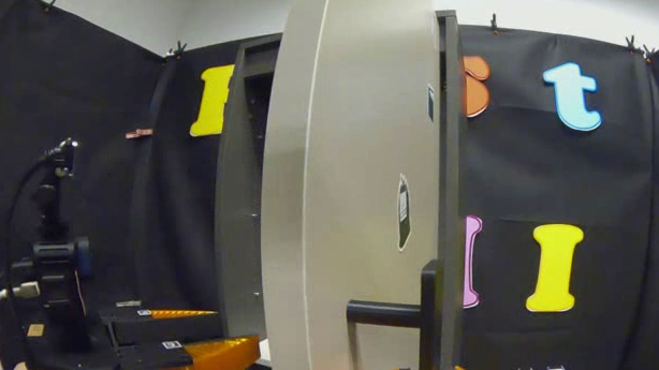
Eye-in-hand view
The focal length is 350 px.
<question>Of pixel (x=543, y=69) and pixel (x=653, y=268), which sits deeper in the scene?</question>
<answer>pixel (x=543, y=69)</answer>
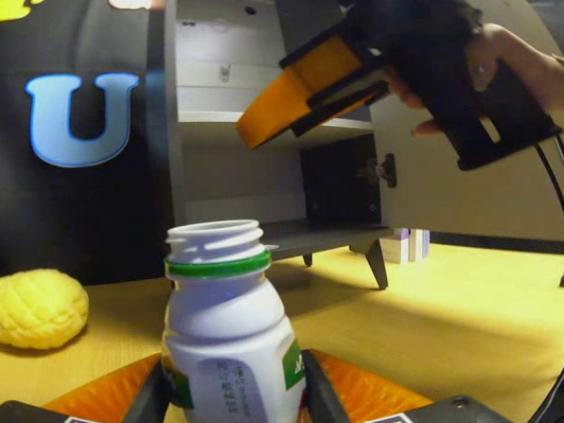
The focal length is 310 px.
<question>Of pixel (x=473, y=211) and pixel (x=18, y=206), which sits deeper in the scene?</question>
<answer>pixel (x=18, y=206)</answer>
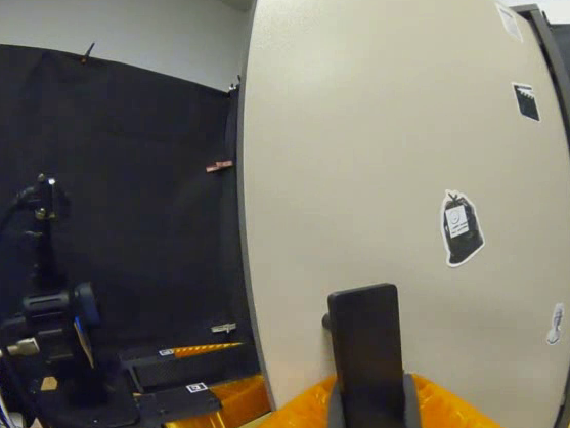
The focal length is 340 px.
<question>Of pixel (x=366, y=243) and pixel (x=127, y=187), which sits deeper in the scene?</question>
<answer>pixel (x=127, y=187)</answer>
